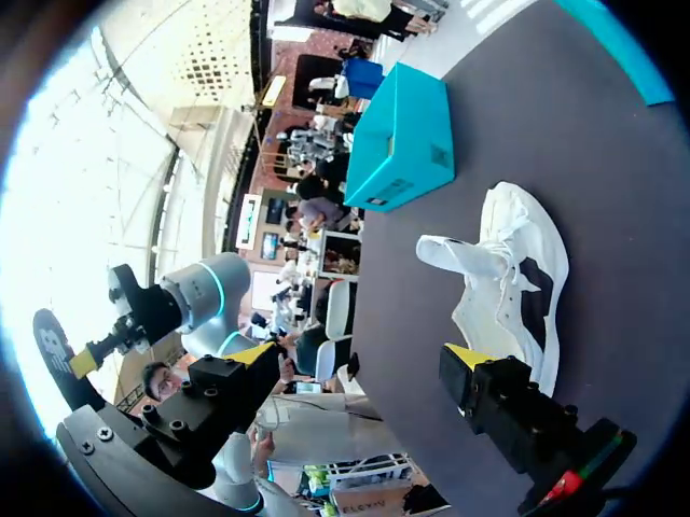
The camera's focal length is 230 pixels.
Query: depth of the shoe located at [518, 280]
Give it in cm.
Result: 18.0
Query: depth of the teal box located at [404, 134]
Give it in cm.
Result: 36.9
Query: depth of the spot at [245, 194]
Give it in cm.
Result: 609.9
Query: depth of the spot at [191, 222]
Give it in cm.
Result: 482.4
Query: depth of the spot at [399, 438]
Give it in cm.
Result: 46.3
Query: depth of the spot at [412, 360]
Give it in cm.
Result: 49.0
